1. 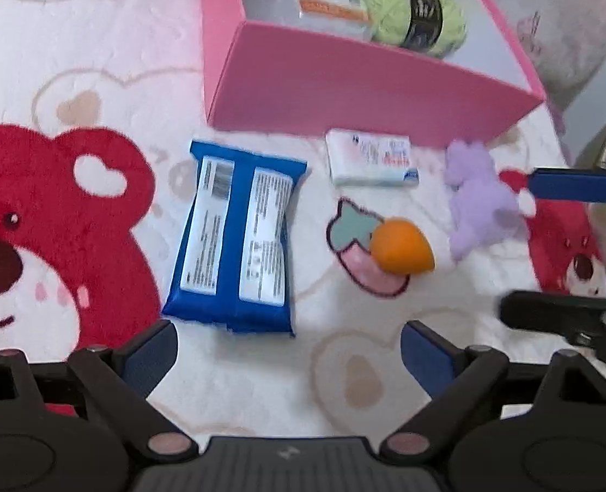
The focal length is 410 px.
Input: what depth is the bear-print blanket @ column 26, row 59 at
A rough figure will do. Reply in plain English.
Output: The range from the camera to the bear-print blanket @ column 26, row 59 is 25 cm.
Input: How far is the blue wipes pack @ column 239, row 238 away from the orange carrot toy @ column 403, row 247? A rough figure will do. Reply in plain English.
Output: Taking depth into account, the blue wipes pack @ column 239, row 238 and the orange carrot toy @ column 403, row 247 are 12 cm apart.
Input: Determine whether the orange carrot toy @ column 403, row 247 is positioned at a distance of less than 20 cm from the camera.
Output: No.
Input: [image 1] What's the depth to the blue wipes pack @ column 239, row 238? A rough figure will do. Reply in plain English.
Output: Measured from the camera, the blue wipes pack @ column 239, row 238 is 26 cm away.
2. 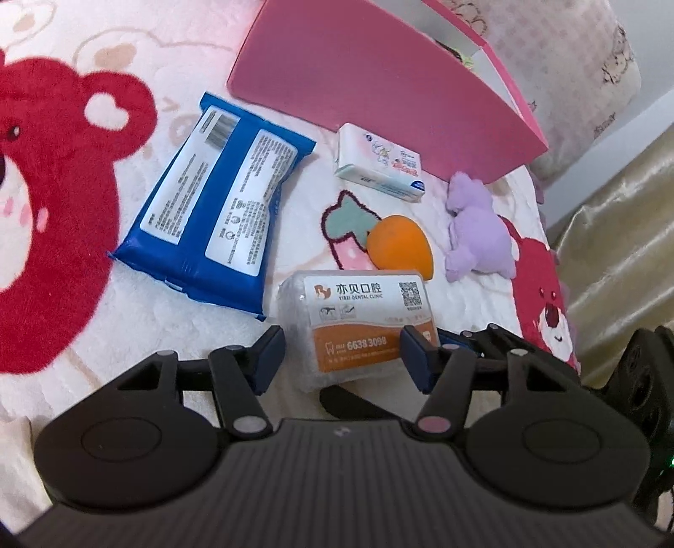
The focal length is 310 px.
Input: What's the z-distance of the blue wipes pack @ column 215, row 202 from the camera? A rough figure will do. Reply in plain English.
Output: The image puts the blue wipes pack @ column 215, row 202 at a depth of 15 cm.
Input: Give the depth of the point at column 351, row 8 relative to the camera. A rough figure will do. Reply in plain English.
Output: The camera depth at the point at column 351, row 8 is 14 cm.
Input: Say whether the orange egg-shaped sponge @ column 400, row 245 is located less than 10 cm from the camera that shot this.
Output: No.
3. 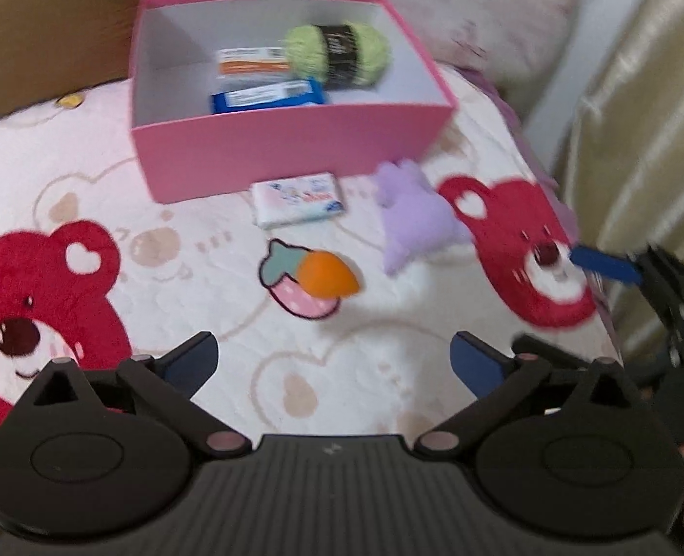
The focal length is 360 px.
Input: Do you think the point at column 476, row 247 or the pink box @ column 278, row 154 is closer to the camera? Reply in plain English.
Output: From the camera's viewpoint, the closer of the point at column 476, row 247 and the pink box @ column 278, row 154 is the pink box @ column 278, row 154.
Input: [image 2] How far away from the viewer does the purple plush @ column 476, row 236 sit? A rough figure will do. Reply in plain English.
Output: The image puts the purple plush @ column 476, row 236 at a depth of 26 cm.
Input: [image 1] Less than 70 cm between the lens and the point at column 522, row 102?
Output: Yes.
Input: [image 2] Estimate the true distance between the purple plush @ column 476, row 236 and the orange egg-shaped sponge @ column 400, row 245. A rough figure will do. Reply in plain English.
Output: The distance of the purple plush @ column 476, row 236 from the orange egg-shaped sponge @ column 400, row 245 is about 10 cm.
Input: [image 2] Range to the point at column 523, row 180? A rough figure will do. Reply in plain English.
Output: Measured from the camera, the point at column 523, row 180 is 43 cm away.
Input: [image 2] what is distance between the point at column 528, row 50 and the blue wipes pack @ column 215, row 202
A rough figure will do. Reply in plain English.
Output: Measured point to point, the point at column 528, row 50 and the blue wipes pack @ column 215, row 202 are 48 cm apart.
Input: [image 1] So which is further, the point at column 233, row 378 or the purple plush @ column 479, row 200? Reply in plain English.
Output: Comparing the purple plush @ column 479, row 200 and the point at column 233, row 378, the more distant object is the purple plush @ column 479, row 200.
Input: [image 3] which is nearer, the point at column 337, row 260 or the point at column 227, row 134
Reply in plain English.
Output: Comparing the point at column 337, row 260 with the point at column 227, row 134, the nearer to the camera is the point at column 227, row 134.
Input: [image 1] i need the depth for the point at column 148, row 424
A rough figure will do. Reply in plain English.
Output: Measured from the camera, the point at column 148, row 424 is 7 cm away.
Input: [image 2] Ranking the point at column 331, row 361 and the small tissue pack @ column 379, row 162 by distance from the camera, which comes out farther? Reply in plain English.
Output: Measured from the camera, the farther of the point at column 331, row 361 and the small tissue pack @ column 379, row 162 is the small tissue pack @ column 379, row 162.
